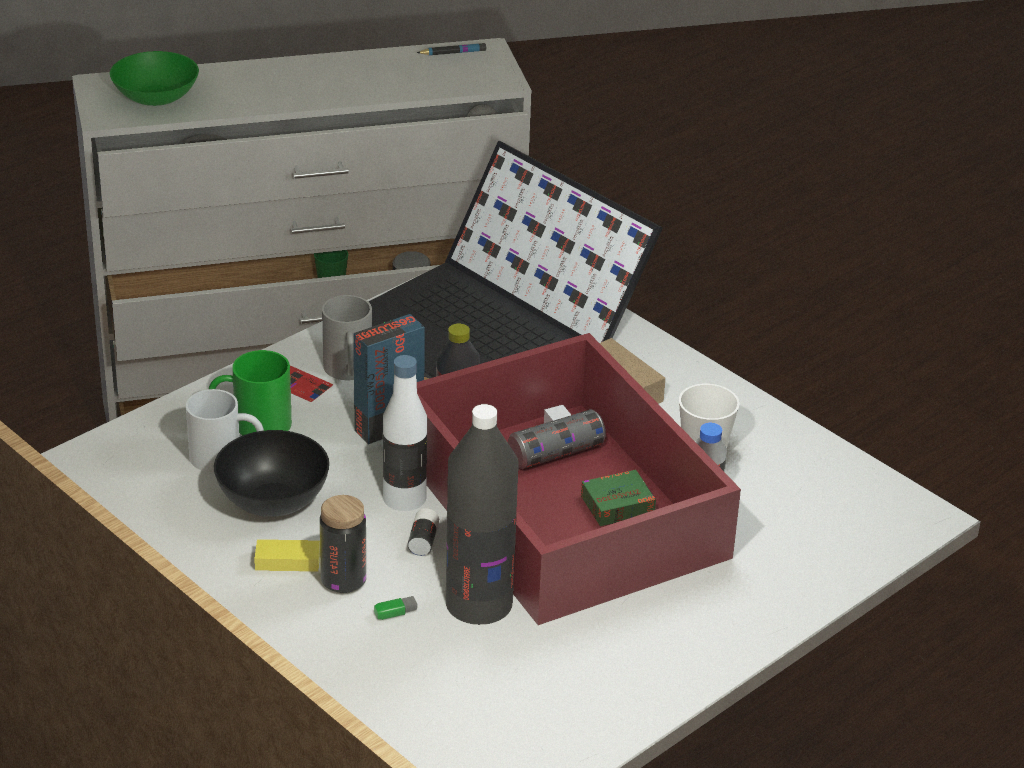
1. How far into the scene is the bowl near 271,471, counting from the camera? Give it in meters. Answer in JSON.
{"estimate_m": 3.12}
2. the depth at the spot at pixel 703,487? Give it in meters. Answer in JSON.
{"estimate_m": 3.01}
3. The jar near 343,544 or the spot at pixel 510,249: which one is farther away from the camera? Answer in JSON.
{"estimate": "spot at pixel 510,249"}
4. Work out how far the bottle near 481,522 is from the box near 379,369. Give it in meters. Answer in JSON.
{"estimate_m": 0.41}
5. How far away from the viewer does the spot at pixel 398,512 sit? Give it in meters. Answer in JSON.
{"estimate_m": 3.07}
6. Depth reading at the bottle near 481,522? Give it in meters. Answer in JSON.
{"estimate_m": 2.79}
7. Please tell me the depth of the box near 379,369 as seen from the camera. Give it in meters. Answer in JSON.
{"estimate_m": 3.13}
